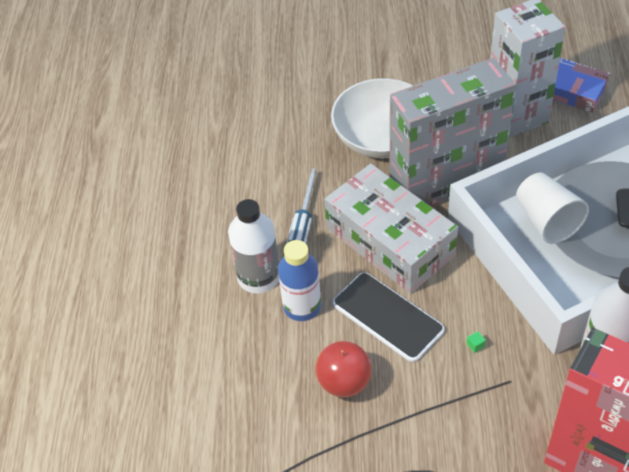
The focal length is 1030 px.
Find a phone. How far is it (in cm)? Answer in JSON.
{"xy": [388, 316], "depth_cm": 136.6}
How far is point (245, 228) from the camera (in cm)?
132.1
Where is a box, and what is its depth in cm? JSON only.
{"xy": [579, 85], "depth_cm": 158.6}
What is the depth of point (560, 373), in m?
1.309
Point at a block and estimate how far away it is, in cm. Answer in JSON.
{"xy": [476, 341], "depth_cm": 132.5}
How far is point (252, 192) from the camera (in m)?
1.525
